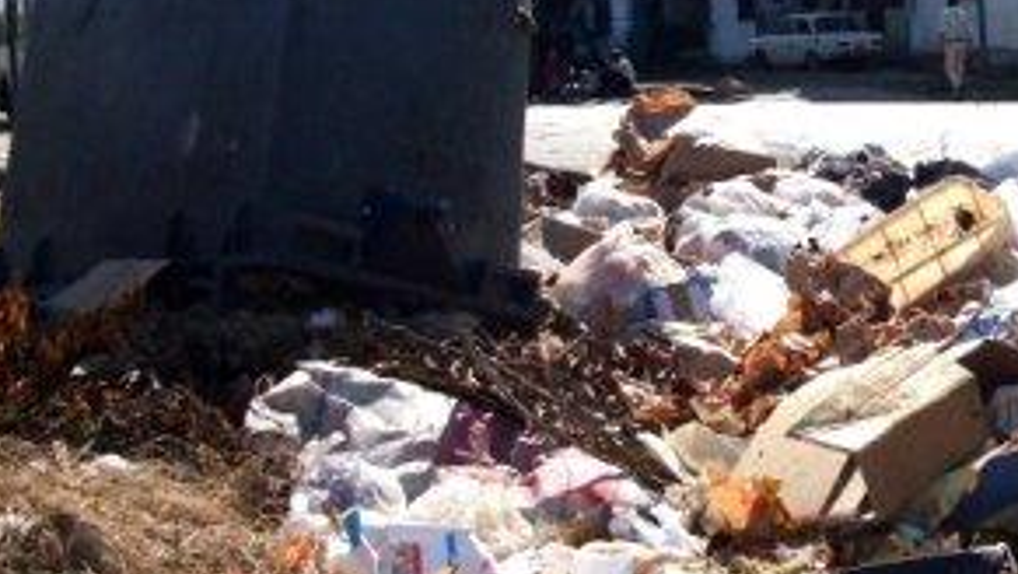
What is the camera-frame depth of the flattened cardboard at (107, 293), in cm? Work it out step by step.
Edge pixels: (50, 316), (165, 258)
True size across the view ≈ 31.4 cm
Apparent size = √((165 - 50)² + (316 - 258)²) = 129 px
Focal length ≈ 1990 px
Distance from the camera = focal length × true size / apparent size = 1990 × 31.4 / 129 = 484.4 cm
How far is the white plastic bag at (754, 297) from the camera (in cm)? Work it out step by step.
Edge pixels: (713, 269), (787, 314)
True size across the view ≈ 26.8 cm
Apparent size = √((787 - 713)² + (314 - 269)²) = 87 px
Distance from the camera = focal length × true size / apparent size = 1990 × 26.8 / 87 = 613.0 cm
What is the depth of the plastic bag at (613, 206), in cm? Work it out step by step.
Edge pixels: (577, 193), (665, 222)
True size across the view ≈ 36.0 cm
Apparent size = √((665 - 577)² + (222 - 193)²) = 93 px
Distance from the camera = focal length × true size / apparent size = 1990 × 36.0 / 93 = 770.3 cm
